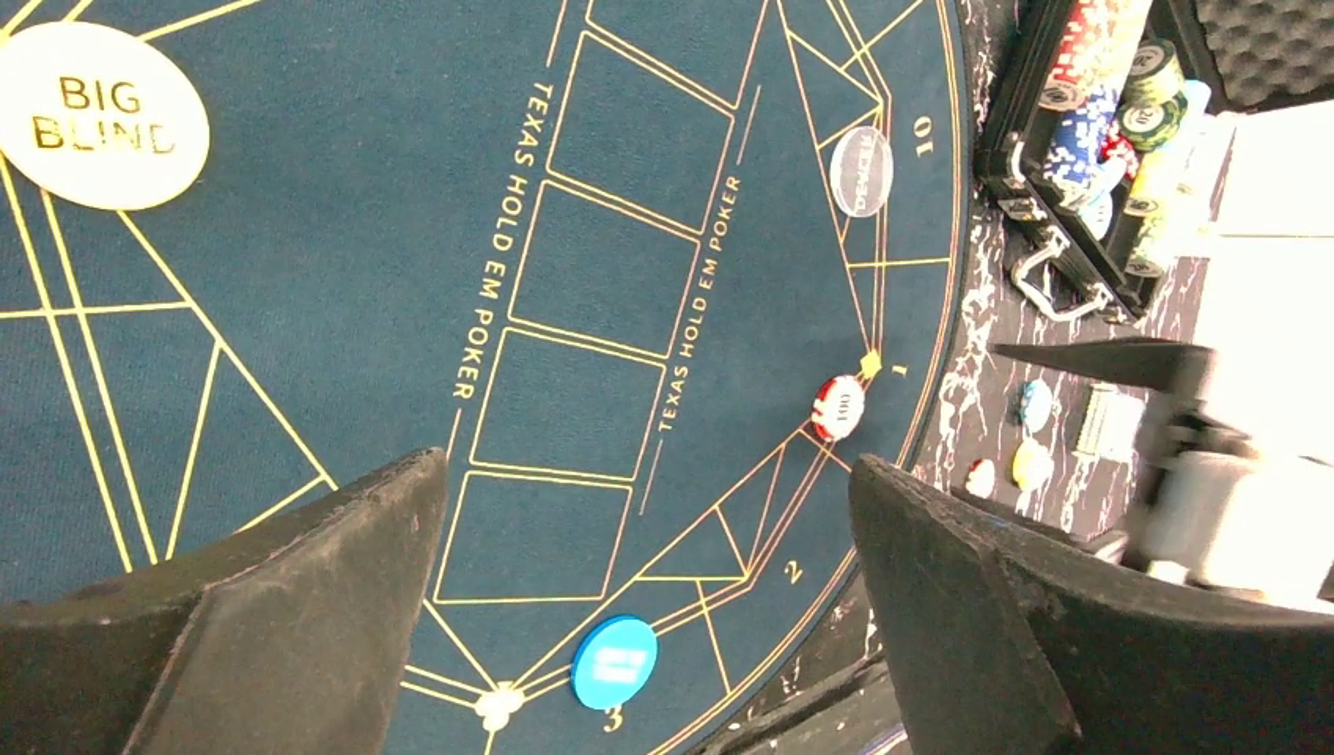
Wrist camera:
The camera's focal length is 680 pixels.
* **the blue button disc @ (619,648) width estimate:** 50 millimetres
